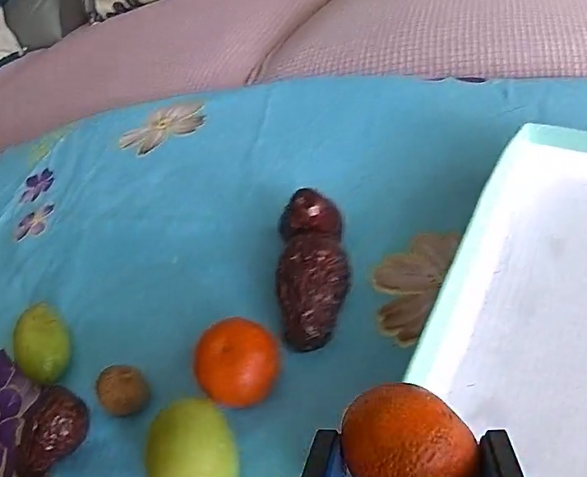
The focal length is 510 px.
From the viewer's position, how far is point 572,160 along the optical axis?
0.24m

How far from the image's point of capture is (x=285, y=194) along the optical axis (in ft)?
1.03

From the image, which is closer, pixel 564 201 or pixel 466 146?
pixel 564 201

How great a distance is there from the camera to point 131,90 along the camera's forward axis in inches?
22.82

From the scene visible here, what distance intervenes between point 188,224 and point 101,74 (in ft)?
1.47

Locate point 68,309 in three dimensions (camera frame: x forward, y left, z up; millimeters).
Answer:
(305, 149, -40)

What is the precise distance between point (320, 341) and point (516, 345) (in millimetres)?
87

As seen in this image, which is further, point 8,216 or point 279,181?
point 8,216

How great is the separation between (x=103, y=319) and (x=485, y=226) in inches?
8.64

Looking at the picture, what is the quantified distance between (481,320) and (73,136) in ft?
1.47

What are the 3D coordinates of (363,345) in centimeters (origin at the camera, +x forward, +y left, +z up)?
(22.2, -3.1, -4.8)

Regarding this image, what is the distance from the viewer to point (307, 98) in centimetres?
39.5

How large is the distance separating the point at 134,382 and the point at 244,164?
178 mm

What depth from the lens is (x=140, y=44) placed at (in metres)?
0.68

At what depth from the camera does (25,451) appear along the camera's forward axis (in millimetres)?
211

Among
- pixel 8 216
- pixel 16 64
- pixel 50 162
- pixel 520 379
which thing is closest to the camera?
pixel 520 379

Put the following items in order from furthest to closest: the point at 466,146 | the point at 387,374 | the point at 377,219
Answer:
the point at 466,146 > the point at 377,219 > the point at 387,374

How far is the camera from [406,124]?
334 mm

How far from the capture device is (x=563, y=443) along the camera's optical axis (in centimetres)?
15.6

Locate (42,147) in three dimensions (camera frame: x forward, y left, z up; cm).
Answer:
(50.2, 28.0, 10.6)

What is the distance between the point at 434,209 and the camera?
271 mm

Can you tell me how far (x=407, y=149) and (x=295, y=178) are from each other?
7.4 cm

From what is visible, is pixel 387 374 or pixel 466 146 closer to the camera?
pixel 387 374
